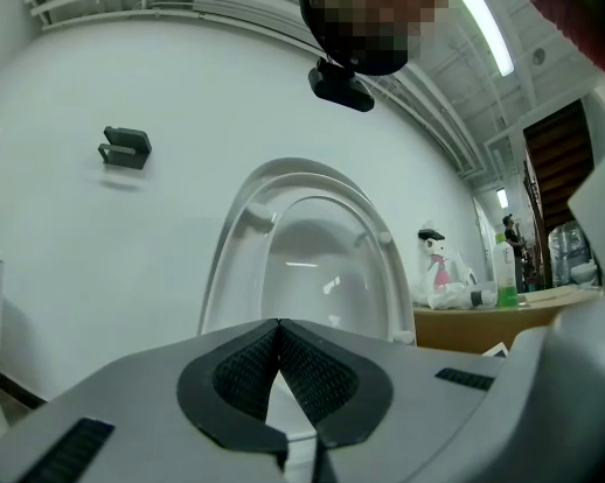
Q: At which pixel can you see the seat, and how far away, in cm?
A: (312, 252), 35.7 cm
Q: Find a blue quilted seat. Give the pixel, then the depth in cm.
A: No blue quilted seat in view, so I can't say.
Q: How far is point (287, 327) from me, looking through this camera?
A: It's 9.9 cm away.
Q: Range to point (342, 287)?
A: Maybe 35.6 cm.
